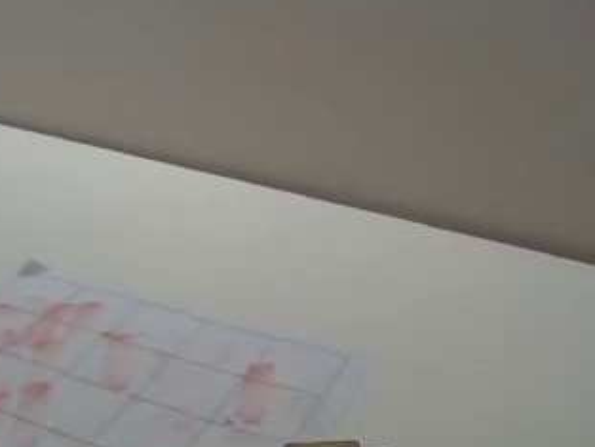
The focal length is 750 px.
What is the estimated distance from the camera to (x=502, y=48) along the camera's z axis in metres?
0.406

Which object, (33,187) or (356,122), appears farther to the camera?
(33,187)

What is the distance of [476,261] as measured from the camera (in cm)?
42.8

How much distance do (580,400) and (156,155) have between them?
34.5cm

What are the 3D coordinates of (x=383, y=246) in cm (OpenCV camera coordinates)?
(5.1, 1.4, 44.4)

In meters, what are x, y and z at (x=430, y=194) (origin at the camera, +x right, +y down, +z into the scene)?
(0.082, -0.017, 0.462)

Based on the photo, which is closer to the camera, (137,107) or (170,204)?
(170,204)

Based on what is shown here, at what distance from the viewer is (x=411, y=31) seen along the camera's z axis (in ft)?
1.397

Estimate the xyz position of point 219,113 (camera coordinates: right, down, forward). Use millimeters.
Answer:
(-52, -73, 511)

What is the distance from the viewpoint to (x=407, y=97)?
443 millimetres

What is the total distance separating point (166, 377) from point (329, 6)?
0.234 meters

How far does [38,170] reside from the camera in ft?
1.754

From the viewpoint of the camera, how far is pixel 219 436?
307 mm

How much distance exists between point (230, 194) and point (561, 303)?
8.76 inches

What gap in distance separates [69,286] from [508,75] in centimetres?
26.3

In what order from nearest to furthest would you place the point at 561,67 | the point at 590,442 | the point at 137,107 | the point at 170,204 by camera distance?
1. the point at 590,442
2. the point at 561,67
3. the point at 170,204
4. the point at 137,107

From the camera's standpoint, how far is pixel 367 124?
18.20 inches

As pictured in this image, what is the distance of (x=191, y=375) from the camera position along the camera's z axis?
342mm

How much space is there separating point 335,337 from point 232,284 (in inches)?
2.80

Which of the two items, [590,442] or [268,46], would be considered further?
[268,46]

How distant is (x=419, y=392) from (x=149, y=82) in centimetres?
30.4

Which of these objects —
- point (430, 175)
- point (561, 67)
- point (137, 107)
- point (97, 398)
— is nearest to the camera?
point (97, 398)

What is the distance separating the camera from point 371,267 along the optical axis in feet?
1.388
